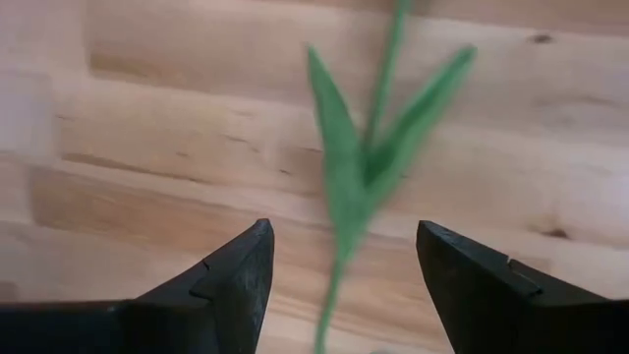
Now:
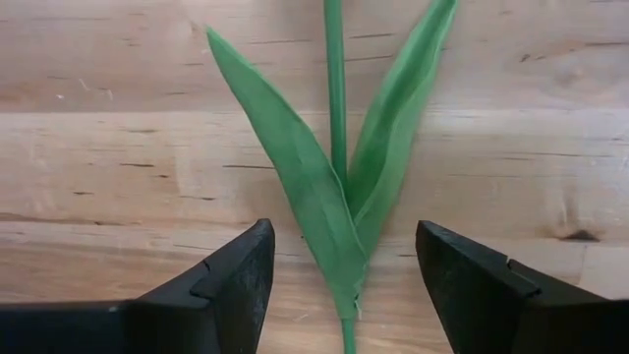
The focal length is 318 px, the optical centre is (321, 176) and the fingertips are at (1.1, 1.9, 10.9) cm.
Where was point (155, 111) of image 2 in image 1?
[255, 99]
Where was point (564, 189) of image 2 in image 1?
[551, 198]
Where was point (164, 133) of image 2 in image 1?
[258, 116]
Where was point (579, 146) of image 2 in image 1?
[567, 168]
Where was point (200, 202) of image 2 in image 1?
[278, 173]
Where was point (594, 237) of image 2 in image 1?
[567, 235]
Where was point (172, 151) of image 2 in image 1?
[262, 132]
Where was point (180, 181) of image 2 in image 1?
[265, 155]
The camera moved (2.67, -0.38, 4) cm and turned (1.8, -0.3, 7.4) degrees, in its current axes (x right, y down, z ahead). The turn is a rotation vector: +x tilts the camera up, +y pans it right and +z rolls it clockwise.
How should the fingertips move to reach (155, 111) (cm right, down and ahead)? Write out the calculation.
Match in image 1: (255, 99)
Lens distortion: small
Without the rotation = (255, 99) rotated by (-1.8, 0.3, -7.4) degrees = (249, 118)
Disparity in x = 249 - 155 = 94 px
Pixels from centre = 249 - 321 = -72 px
Depth = (focal length · move right - pixels from centre · move ahead) / disparity = (318 · 2.67 - (-72) · 4) / 94 = (849.06 - (-288)) / 94 = 1137.06 / 94 = 12.1 cm
Right of the camera = (x - centre x) · depth / focal length = (155 - 321) · 12.1 / 318 = -6.3 cm
Down from the camera = (y - centre y) · depth / focal length = (111 - 176) · 12.1 / 318 = -2.5 cm
Offset = (right, down, depth) - fingertips = (-6.3, -2.5, 12.1) - (1.1, 1.9, 10.9) = (-7.4, -4.4, 1.2) cm
Would closing now pinch that exact spot? no
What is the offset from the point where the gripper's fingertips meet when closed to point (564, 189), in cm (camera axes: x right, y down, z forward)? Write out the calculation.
Match in image 1: (551, 198)
Lens distortion: small
Without the rotation = (551, 198) rotated by (-1.8, 0.3, -7.4) degrees = (555, 178)
Disparity in y = 178 - 189 = -11 px
Pixels from centre = 178 - 176 = 2 px
Depth = (focal length · move down - pixels from centre · move ahead) / disparity = (318 · (-0.38) - 2 · 4) / (-11) = (-120.84 - 8) / (-11) = -128.84 / (-11) = 11.7 cm
Right of the camera ≈ 9.1 cm
Down from the camera ≈ 0.5 cm
Offset = (right, down, depth) - fingertips = (9.1, 0.5, 11.7) - (1.1, 1.9, 10.9) = (8.0, -1.4, 0.8) cm
Would closing now pinch that exact spot? no
